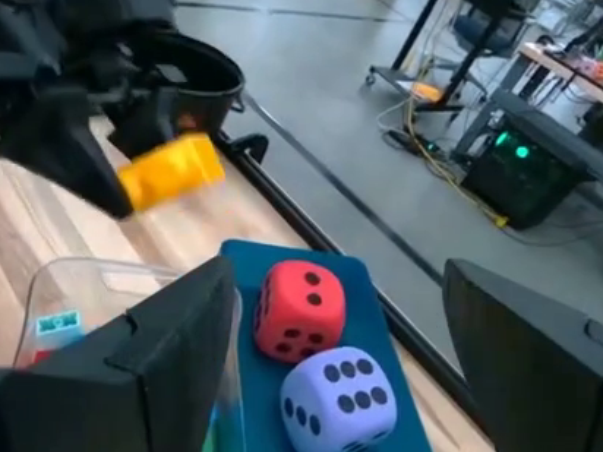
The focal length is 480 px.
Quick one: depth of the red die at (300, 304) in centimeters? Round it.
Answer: 48
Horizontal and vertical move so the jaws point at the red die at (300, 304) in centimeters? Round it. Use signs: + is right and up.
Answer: (-1, -21)
